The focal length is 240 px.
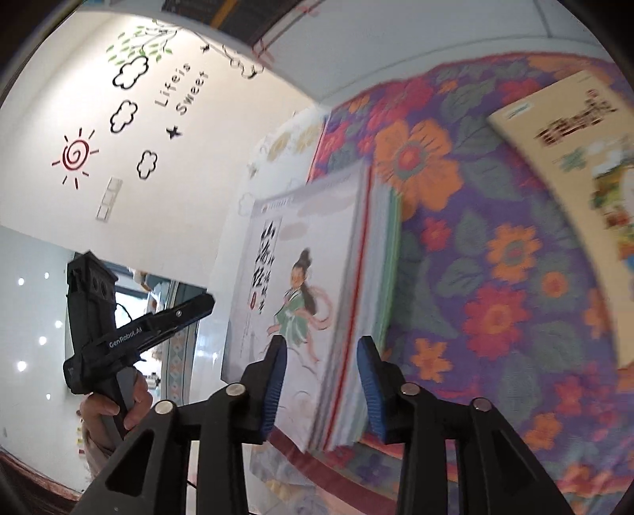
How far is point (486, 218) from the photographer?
145 millimetres

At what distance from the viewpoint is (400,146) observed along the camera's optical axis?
217 millimetres

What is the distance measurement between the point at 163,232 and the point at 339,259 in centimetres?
137.5

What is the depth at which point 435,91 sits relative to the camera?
0.19m

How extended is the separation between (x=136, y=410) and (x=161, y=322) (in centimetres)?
10.1

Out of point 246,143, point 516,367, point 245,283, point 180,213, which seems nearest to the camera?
point 516,367

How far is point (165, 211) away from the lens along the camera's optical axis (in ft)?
3.81

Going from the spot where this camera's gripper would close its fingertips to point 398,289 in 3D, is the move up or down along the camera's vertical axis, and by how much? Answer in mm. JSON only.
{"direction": "up", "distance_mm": 29}

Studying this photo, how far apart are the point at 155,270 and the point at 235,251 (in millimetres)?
1002

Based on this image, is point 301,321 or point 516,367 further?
point 301,321

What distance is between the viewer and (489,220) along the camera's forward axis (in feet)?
0.47

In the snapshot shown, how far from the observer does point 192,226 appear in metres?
1.28

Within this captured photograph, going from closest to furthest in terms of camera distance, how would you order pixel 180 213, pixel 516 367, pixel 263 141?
pixel 516 367 → pixel 263 141 → pixel 180 213

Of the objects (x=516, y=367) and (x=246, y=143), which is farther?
(x=246, y=143)

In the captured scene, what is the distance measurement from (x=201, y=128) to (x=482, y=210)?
5.459 feet

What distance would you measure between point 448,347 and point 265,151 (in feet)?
1.96

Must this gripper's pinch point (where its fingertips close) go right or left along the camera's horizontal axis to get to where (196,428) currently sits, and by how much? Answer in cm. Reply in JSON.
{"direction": "left", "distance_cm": 3.9}

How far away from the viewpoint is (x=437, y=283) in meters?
0.16

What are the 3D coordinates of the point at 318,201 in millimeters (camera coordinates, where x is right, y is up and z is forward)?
(0, 65, 197)

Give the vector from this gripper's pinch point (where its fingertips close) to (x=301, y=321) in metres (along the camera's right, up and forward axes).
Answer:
(-0.013, 0.007, 0.045)

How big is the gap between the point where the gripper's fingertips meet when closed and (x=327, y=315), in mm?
31

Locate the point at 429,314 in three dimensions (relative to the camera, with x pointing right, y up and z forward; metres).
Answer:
(0.080, -0.025, 0.163)

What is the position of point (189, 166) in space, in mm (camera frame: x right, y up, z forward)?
(-782, 692, 1217)

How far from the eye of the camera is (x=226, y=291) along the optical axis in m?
0.48

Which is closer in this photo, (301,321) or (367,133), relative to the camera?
(301,321)

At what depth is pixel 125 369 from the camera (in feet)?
0.54

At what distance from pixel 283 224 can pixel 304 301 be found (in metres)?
0.09
